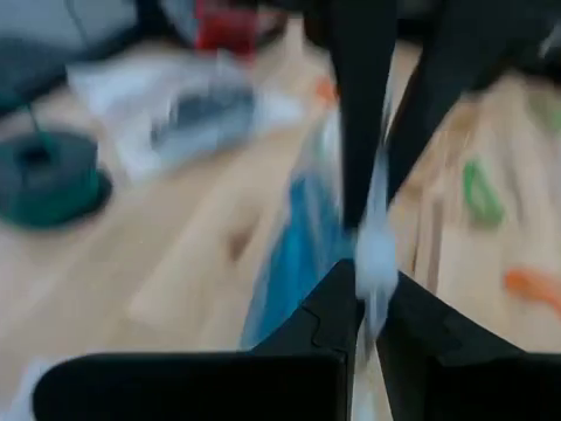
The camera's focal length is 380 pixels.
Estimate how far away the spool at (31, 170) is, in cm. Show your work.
Real size ≈ 6.4 cm
Endpoints: (4, 220), (53, 131)
Size in pixels = sqrt((53 - 4)^2 + (220 - 131)^2) = 102 px
Depth = focal length * real size / size in pixels = 380 * 6.4 / 102 = 23.8 cm
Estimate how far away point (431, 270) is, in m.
0.270
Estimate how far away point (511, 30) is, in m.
0.103
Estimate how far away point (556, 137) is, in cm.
44.4
